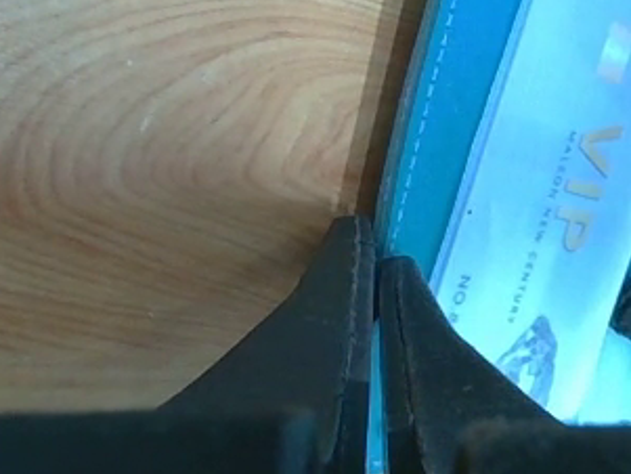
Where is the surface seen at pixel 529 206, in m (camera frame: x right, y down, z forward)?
(0.040, -0.006, 0.168)

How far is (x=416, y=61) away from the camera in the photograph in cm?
14.7

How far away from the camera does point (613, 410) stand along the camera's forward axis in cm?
20.7

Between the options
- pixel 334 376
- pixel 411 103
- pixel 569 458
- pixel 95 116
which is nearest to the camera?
pixel 569 458

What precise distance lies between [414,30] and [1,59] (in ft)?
0.225

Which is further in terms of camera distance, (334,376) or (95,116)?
(95,116)

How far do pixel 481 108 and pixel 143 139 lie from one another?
6.0 cm

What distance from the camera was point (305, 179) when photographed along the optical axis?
0.144 meters

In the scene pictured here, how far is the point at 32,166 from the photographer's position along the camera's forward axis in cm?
11.7

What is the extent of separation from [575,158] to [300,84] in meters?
0.062

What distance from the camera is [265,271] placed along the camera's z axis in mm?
144

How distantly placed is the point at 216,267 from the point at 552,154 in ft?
0.226

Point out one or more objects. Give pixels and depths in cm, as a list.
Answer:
- card holder (430, 97): 14.7 cm

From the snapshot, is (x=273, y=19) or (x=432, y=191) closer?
(x=273, y=19)

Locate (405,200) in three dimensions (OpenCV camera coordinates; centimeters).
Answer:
(1.5, -0.6, 15.1)

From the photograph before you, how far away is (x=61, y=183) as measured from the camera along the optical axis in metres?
0.120

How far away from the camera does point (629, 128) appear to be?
0.586 ft

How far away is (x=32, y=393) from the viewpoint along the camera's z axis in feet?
0.412
